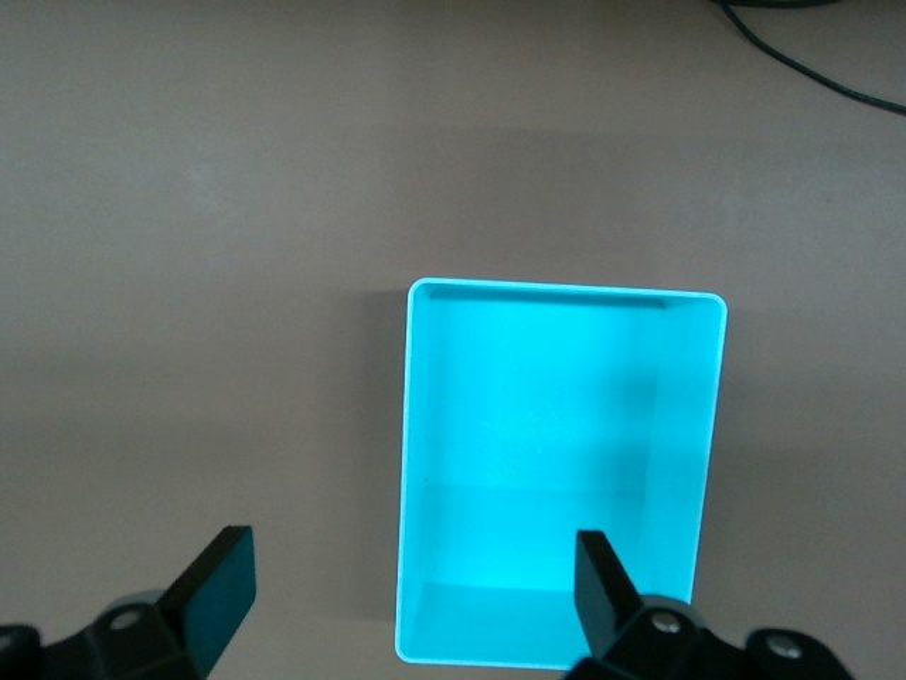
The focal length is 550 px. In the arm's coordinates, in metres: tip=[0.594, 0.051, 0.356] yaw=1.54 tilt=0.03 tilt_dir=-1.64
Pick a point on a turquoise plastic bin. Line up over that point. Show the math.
Turquoise plastic bin: at (558, 411)
Where the gripper would land: (450, 362)
Gap right in the image ≈ 0.102 m
Gap up in the image ≈ -0.049 m
Image right, in the arm's axes = (cos(yaw), sin(yaw)) = (cos(1.54), sin(1.54)) = (0.031, 1.000)
Image up, in the arm's axes = (-sin(yaw), cos(yaw)) = (-1.000, 0.031)
Move = gap right × image right + gap up × image up = 0.102 × (0.031, 1.000) + (-0.049) × (-1.000, 0.031) = (0.052, 0.100) m
New position = tip + move = (0.594, 0.051) + (0.052, 0.100) = (0.646, 0.151) m
Length of the move = √(0.052² + 0.100²) = 0.113 m
Already lined up (within 0.02 m)? 0.113 ≥ 0.02, so no
